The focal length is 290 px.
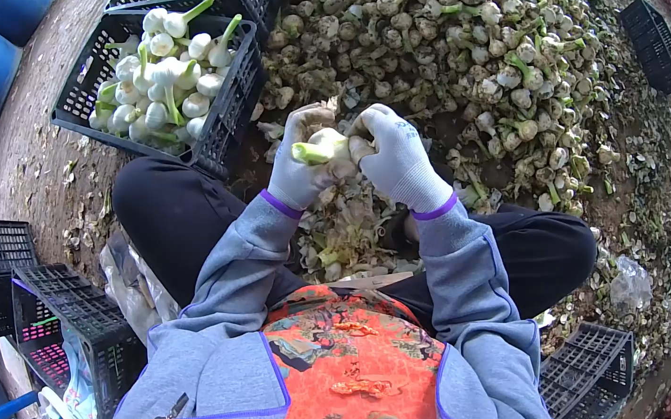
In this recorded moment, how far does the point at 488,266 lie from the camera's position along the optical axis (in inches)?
12.13

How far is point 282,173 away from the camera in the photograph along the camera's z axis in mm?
341

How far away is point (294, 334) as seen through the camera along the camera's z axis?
27.9 centimetres

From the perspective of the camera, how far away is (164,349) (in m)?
0.250

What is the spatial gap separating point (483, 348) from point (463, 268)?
0.326ft

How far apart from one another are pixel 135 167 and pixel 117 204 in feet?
0.201

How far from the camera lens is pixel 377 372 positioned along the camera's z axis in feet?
0.750

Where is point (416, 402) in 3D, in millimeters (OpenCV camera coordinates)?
(67, 159, 195)

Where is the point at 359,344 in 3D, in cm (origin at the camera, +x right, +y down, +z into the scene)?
(2.4, 13.2, 26.3)

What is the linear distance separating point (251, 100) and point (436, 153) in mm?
517

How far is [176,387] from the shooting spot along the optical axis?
0.605ft

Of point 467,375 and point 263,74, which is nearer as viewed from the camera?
point 467,375

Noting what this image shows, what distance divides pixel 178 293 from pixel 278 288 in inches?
6.54

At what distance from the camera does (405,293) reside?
459 millimetres

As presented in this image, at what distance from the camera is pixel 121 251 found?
0.672 meters

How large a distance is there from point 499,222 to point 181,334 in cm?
50.8

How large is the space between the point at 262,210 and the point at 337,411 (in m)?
0.240

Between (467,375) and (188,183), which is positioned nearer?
(467,375)

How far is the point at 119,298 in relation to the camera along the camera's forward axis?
0.598 m

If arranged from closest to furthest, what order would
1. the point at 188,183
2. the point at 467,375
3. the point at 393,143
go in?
1. the point at 467,375
2. the point at 393,143
3. the point at 188,183

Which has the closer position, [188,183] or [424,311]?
[188,183]

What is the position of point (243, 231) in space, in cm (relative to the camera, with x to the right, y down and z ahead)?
(-11.0, 2.6, 33.5)

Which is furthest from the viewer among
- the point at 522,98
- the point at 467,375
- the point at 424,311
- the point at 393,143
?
the point at 522,98
